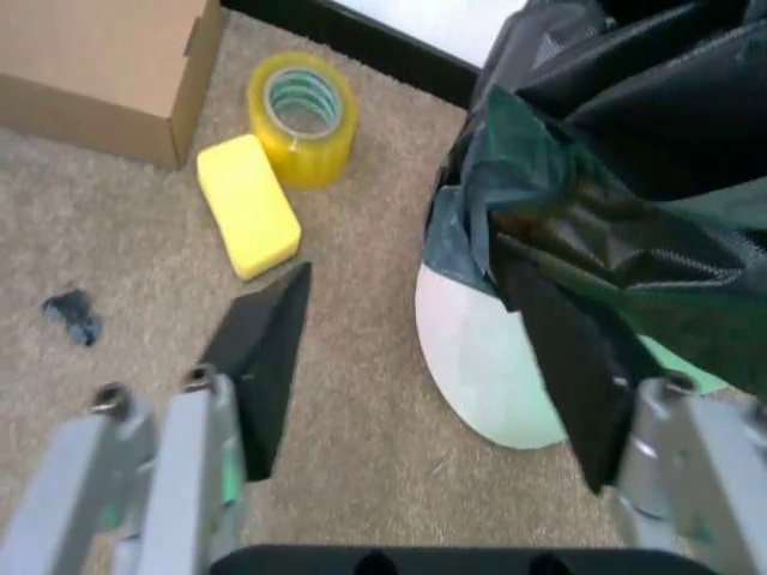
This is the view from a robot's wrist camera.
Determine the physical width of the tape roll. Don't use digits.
Twelve centimetres
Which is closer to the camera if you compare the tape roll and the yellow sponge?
The yellow sponge
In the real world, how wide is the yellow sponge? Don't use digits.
Seven centimetres
